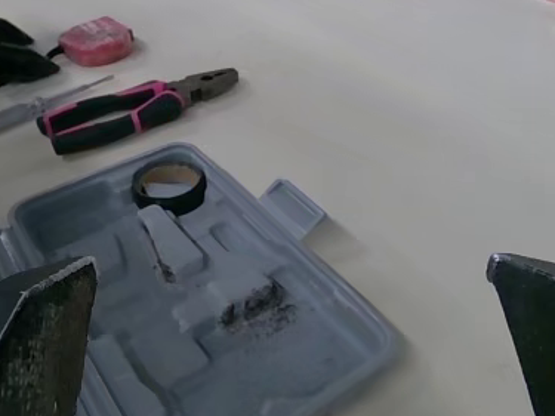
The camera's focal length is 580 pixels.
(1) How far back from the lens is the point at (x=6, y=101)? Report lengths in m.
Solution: 0.451
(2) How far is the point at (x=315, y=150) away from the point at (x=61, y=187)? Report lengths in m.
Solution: 0.163
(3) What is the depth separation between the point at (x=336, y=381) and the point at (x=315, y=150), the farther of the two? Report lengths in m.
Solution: 0.150
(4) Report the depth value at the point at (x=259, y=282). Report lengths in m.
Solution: 0.278
